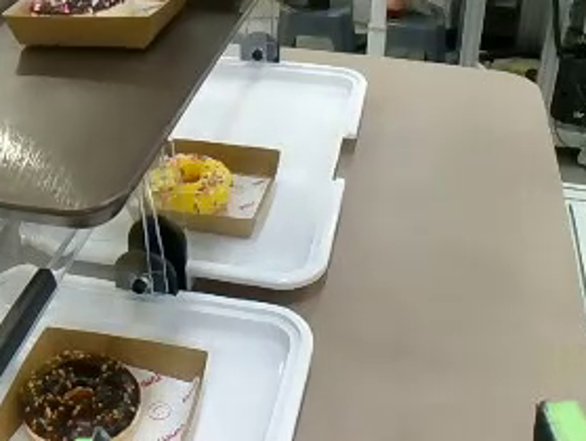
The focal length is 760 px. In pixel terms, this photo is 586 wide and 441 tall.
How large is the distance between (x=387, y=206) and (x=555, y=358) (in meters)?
0.258

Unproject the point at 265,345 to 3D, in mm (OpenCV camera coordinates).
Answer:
(-23, 106, 637)

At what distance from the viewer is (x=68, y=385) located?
1.840 ft

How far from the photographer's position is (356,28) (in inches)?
115.22

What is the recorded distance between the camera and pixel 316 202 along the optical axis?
0.806m

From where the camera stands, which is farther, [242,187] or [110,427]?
[242,187]

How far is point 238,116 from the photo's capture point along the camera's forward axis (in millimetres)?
947

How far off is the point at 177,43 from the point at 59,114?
0.475ft

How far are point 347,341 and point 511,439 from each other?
0.549ft

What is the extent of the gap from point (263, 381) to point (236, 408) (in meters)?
0.035

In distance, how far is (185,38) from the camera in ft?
2.136

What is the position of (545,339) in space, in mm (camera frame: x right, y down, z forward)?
(232, 109, 668)

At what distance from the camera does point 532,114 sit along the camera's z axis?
100.8 centimetres

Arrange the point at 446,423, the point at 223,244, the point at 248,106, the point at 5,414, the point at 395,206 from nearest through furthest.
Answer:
the point at 5,414, the point at 446,423, the point at 223,244, the point at 395,206, the point at 248,106

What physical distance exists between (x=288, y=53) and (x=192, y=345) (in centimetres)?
62.5

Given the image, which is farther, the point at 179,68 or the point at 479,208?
the point at 479,208

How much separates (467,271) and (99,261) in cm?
35.6

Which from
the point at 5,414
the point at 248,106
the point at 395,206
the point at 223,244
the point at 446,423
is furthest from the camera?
the point at 248,106

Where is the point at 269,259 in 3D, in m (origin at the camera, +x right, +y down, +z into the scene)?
(-0.022, 0.037, 0.727)

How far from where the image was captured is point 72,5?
0.624m

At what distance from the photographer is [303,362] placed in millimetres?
602

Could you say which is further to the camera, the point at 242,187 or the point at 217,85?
the point at 217,85

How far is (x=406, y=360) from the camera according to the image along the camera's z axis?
0.644 metres
